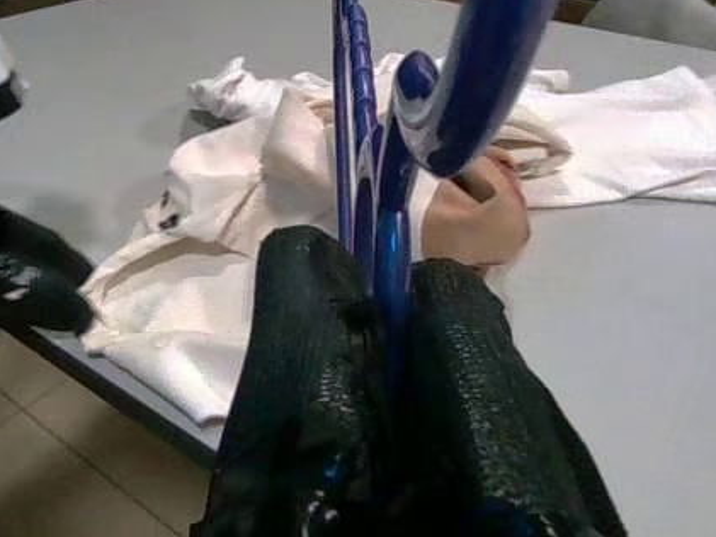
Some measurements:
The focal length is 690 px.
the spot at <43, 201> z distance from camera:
41.2 cm
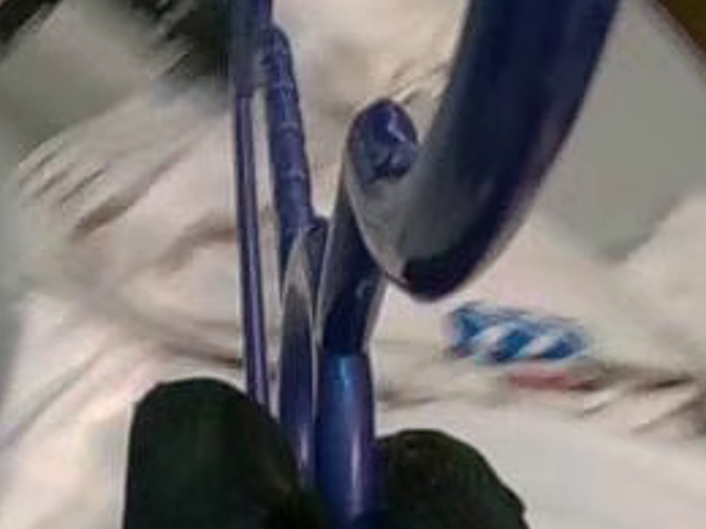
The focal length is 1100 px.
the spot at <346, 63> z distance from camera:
57.3 cm
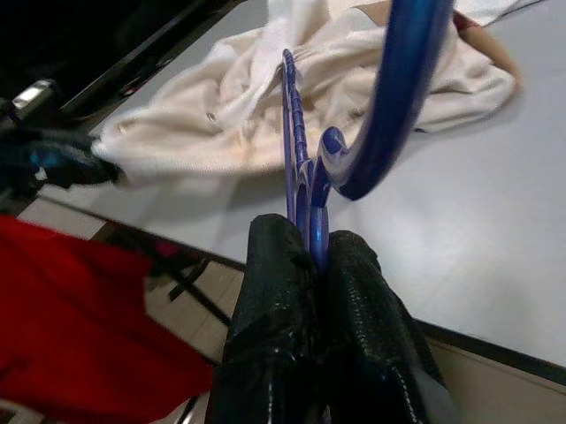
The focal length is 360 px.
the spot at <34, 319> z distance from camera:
51.5 cm
